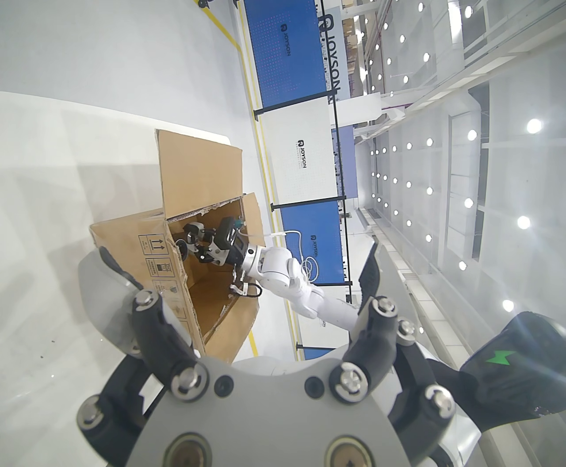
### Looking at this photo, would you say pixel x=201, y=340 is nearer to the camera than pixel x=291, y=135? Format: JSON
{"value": true}

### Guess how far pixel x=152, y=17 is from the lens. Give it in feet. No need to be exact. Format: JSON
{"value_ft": 4}

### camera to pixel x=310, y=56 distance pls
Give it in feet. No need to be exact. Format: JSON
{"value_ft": 9}

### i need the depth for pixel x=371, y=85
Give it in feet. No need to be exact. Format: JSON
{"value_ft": 18}

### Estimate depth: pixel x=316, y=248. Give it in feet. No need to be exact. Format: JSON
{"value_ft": 11}

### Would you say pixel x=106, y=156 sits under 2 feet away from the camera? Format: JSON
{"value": true}

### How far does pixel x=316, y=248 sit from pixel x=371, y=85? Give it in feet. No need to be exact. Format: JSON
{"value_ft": 17}

